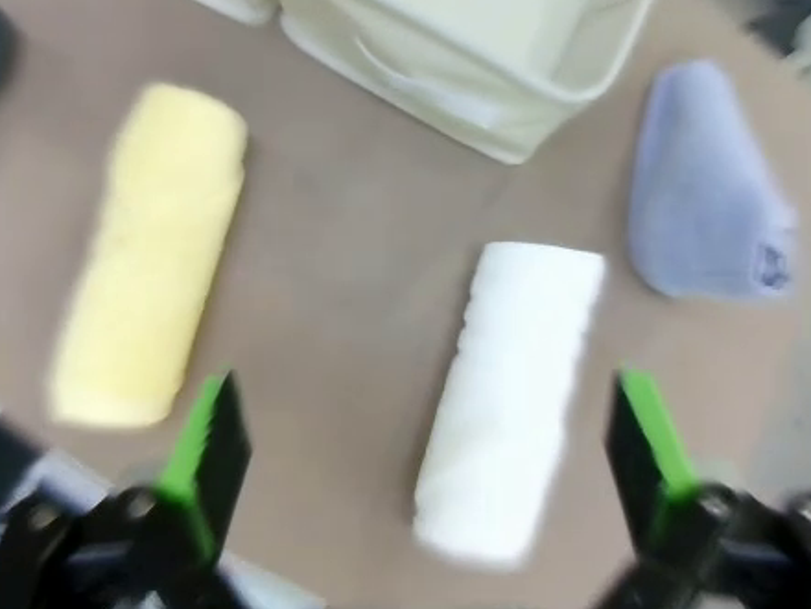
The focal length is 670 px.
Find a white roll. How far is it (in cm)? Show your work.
Pixel: (498, 432)
Edge pixels: (447, 385), (565, 417)
Size in pixels = √((565 − 447)² + (417 − 385)²) = 122 px
Real size ≈ 8.0 cm
Depth = focal length × real size ÷ size in pixels = 670 × 8.0 ÷ 122 = 43.9 cm
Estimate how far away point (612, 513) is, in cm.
48.1
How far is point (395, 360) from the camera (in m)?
0.47
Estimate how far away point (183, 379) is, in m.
0.45
